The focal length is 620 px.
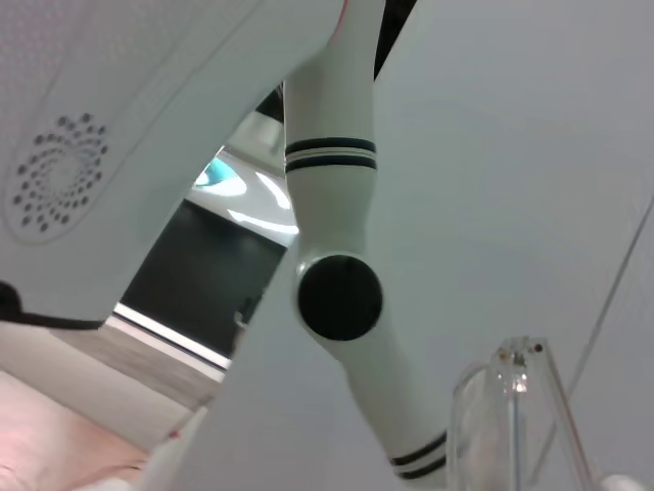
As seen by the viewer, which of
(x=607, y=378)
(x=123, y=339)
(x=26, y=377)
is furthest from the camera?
(x=123, y=339)

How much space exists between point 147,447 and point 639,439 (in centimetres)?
286.0

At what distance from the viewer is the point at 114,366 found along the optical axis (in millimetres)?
3907

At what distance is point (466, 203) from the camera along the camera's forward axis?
75.2 cm

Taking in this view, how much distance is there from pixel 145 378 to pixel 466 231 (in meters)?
3.60

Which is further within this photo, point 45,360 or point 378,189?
point 45,360

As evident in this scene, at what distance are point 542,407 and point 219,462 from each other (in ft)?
1.22

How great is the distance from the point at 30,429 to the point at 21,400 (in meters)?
0.34

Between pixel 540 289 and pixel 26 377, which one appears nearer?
pixel 540 289

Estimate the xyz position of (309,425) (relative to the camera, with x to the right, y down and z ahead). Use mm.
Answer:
(-28, 205, 715)

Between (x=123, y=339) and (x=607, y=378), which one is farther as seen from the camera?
(x=123, y=339)

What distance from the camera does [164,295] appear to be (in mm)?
4736

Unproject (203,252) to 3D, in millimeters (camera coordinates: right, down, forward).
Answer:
(-1001, 37, 4768)

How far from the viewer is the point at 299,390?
72.6 cm

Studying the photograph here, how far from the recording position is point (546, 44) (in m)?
0.80

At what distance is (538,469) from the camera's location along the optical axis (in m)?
0.67

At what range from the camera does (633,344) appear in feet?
2.28

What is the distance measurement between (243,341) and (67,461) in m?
2.10

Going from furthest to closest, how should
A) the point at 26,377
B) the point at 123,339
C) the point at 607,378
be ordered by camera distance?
1. the point at 123,339
2. the point at 26,377
3. the point at 607,378

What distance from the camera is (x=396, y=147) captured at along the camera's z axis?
2.563 feet

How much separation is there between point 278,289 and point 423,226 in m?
0.19

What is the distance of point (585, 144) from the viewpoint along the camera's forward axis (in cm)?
75.9

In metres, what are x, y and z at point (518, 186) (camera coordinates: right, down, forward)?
(0.224, -0.074, 0.753)
